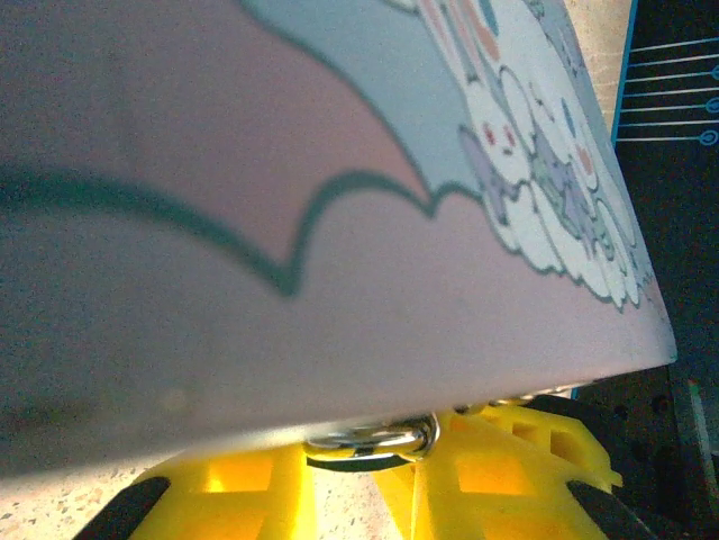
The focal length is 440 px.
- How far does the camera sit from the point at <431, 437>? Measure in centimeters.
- Roughly 7.2 centimeters.
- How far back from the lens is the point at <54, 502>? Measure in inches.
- I'd estimate 4.8 inches.
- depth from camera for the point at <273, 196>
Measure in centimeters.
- Around 4.4 centimeters.
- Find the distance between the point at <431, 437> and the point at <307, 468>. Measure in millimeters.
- 21 millimeters or so.
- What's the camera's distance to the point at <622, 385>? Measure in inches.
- Its depth is about 6.0 inches.
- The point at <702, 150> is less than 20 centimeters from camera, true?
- no
